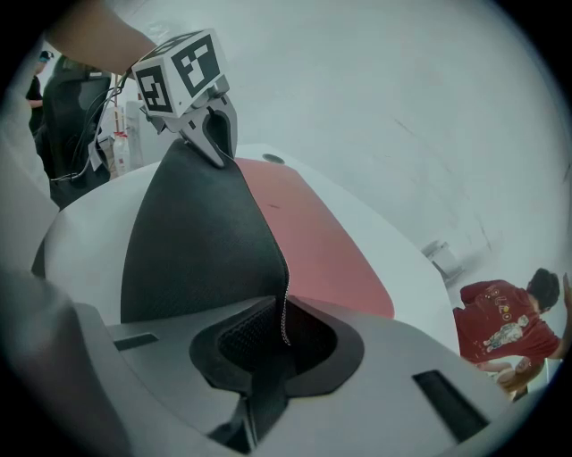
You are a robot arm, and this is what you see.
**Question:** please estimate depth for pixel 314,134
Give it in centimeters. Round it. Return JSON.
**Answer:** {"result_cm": 46}

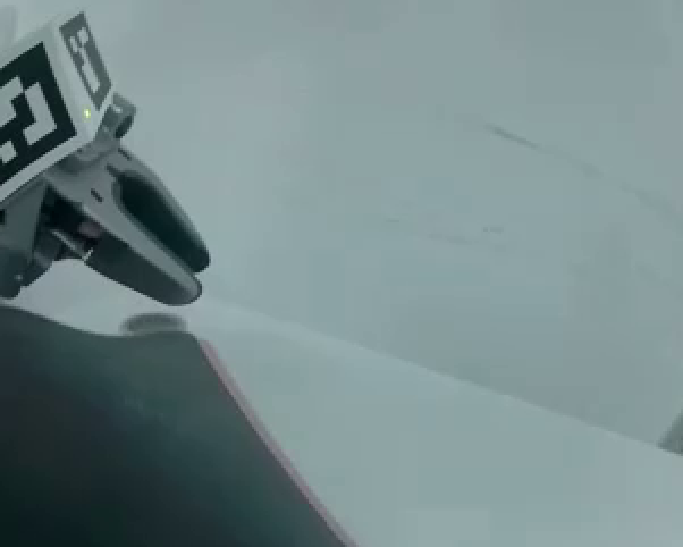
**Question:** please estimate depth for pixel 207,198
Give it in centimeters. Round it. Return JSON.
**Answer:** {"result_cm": 58}

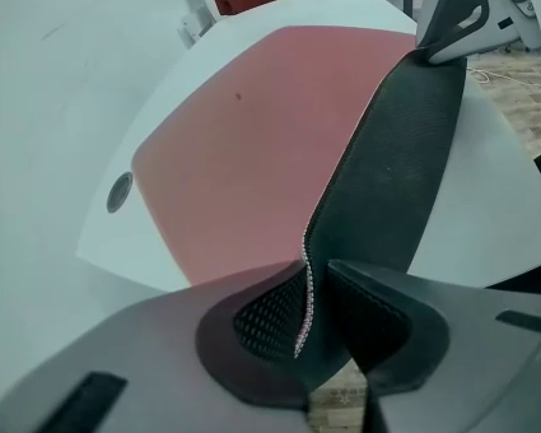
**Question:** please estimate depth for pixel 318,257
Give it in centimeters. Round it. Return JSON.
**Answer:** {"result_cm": 11}

